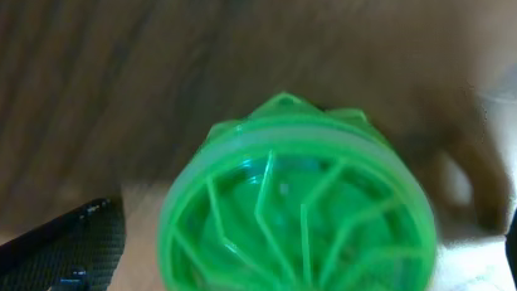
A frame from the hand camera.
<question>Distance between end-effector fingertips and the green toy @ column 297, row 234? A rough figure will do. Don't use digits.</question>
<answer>one inch</answer>
